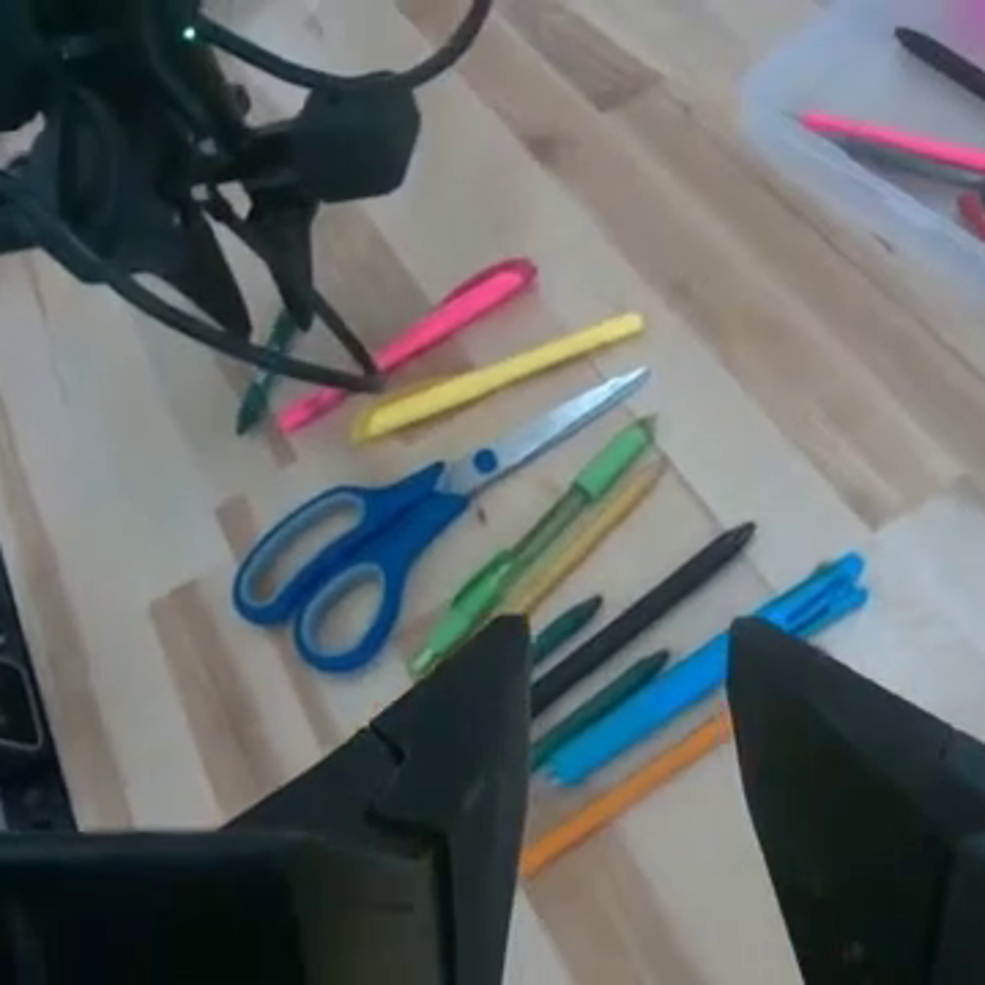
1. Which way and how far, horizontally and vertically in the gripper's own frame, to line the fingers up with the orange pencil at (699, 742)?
It's 4.2 centimeters right and 13.4 centimeters down.
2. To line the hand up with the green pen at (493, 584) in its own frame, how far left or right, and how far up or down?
Shift 3.2 centimeters left and 9.8 centimeters down.
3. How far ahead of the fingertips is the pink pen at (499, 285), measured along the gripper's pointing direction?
Close to 33.0 centimeters.
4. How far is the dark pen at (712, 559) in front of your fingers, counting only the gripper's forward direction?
Estimated 21.5 centimeters.
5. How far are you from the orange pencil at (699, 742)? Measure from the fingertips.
Something like 21.8 centimeters.
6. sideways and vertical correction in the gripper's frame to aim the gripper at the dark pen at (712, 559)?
It's 5.2 centimeters right and 8.5 centimeters down in the gripper's frame.
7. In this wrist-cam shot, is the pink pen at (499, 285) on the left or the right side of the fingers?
Confirmed: left.
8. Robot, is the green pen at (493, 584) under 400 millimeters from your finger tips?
yes
